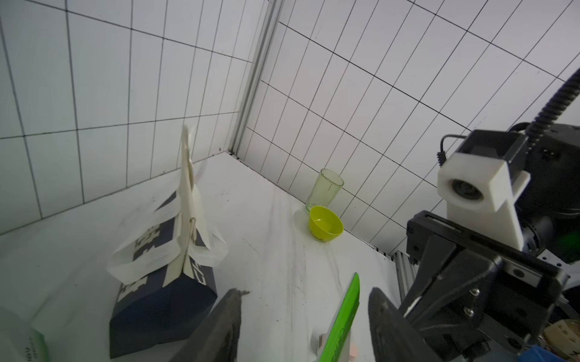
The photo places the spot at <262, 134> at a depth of 0.765 meters.
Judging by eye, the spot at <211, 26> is 0.454 meters from the camera.
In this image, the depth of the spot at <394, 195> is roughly 0.684 meters.
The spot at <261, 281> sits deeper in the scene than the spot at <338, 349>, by 0.287 meters.
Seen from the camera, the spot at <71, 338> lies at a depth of 0.247 meters.
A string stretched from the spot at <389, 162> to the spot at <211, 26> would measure 0.590 meters.
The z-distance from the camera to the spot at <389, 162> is 0.655 meters.
